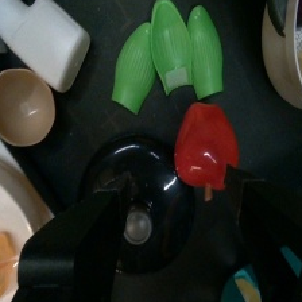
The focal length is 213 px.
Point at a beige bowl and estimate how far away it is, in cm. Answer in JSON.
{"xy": [22, 104], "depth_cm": 16.6}
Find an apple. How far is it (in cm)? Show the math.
Location: (207, 142)
Edges: (174, 151), (237, 151)
Size in the image = 237 − 174 = 63 px
True size ≈ 4.8 cm
Distance = focal length × true size / size in the image = 213 × 4.8 / 63 = 16.2 cm
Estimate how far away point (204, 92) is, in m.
0.181
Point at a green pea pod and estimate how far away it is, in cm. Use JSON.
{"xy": [170, 57], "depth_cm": 17.0}
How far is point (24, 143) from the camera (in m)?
0.156
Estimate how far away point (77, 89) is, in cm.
17.8
